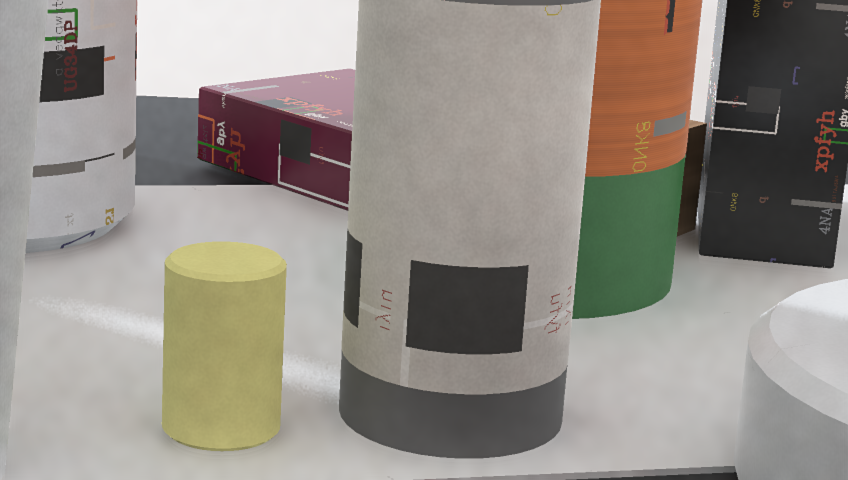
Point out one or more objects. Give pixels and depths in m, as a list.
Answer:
- cylinder (223,345): 0.357 m

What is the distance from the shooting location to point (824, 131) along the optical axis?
20.13 inches

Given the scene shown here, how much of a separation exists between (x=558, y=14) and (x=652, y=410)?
10.6 centimetres

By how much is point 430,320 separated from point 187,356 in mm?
52

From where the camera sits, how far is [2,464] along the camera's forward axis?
344mm

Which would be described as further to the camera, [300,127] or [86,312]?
[300,127]

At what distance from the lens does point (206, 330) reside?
35.6 cm

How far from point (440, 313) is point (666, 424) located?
6.9 centimetres

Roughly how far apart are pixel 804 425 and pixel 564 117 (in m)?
0.08

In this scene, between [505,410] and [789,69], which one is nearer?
[505,410]

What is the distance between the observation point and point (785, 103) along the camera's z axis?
511 millimetres

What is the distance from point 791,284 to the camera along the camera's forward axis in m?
0.51

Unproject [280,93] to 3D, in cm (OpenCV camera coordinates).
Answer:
(-5.0, -5.1, 59.3)

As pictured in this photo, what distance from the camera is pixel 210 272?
35.4 cm

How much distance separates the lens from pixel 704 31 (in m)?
3.18

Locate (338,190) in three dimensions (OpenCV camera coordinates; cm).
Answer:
(-2.8, -1.6, 55.3)

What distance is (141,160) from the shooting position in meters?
0.60

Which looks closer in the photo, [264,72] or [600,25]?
[600,25]
